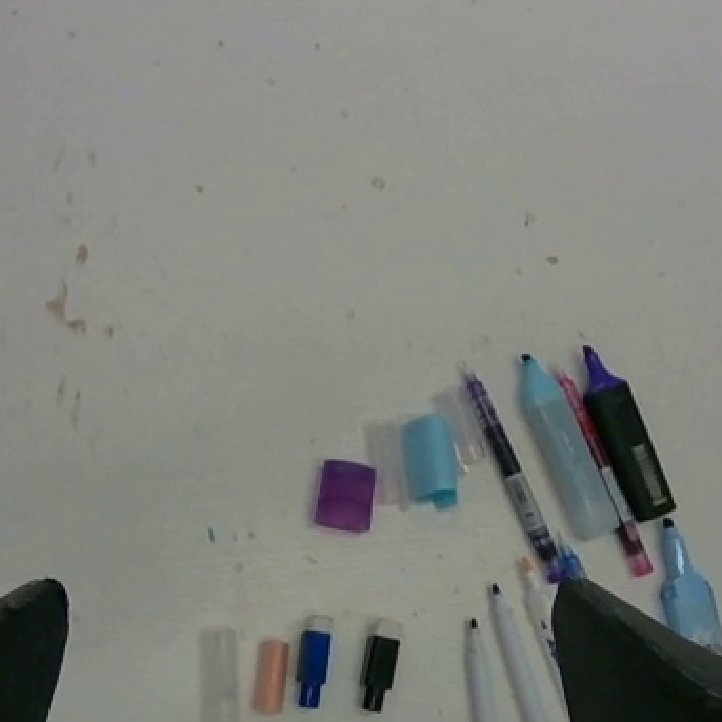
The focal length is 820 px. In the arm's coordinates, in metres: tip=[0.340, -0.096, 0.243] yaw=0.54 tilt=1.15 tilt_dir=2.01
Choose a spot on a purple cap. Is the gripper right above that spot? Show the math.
Purple cap: at (346, 489)
Spot straight below the gripper: (226, 664)
Offset right in the image ≈ 0.051 m
Offset up in the image ≈ 0.080 m
Image right, in the arm's axes = (cos(yaw), sin(yaw)) = (cos(0.54), sin(0.54)) = (0.858, 0.514)
Image up, in the arm's axes = (-sin(yaw), cos(yaw)) = (-0.514, 0.858)
Move = offset right * image right + offset up * image up = 0.051 * (0.858, 0.514) + 0.080 * (-0.514, 0.858) = (0.003, 0.095) m
New position = tip + move = (0.340, -0.096) + (0.003, 0.095) = (0.343, -0.001) m
Length of the move = sqrt(0.003^2 + 0.095^2) = 0.095 m
Lined up (within 0.02 m)? 0.095 >= 0.02, so no
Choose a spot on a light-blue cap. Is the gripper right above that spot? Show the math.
Light-blue cap: at (430, 453)
Spot straight below the gripper: (226, 664)
Offset right in the image ≈ 0.091 m
Offset up in the image ≈ 0.098 m
Image right, in the arm's axes = (cos(yaw), sin(yaw)) = (cos(0.54), sin(0.54)) = (0.858, 0.514)
Image up, in the arm's axes = (-sin(yaw), cos(yaw)) = (-0.514, 0.858)
Move = offset right * image right + offset up * image up = 0.091 * (0.858, 0.514) + 0.098 * (-0.514, 0.858) = (0.028, 0.131) m
New position = tip + move = (0.340, -0.096) + (0.028, 0.131) = (0.368, 0.035) m
Length of the move = sqrt(0.028^2 + 0.131^2) = 0.134 m
Lined up (within 0.02 m)? 0.134 >= 0.02, so no
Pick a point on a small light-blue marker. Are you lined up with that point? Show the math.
Small light-blue marker: at (687, 594)
Spot straight below the gripper: (226, 664)
Offset right in the image ≈ 0.230 m
Offset up in the image ≈ 0.037 m
Image right, in the arm's axes = (cos(yaw), sin(yaw)) = (cos(0.54), sin(0.54)) = (0.858, 0.514)
Image up, in the arm's axes = (-sin(yaw), cos(yaw)) = (-0.514, 0.858)
Move = offset right * image right + offset up * image up = 0.230 * (0.858, 0.514) + 0.037 * (-0.514, 0.858) = (0.178, 0.150) m
New position = tip + move = (0.340, -0.096) + (0.178, 0.150) = (0.518, 0.054) m
Length of the move = sqrt(0.178^2 + 0.150^2) = 0.233 m
Lined up (within 0.02 m)? 0.233 >= 0.02, so no
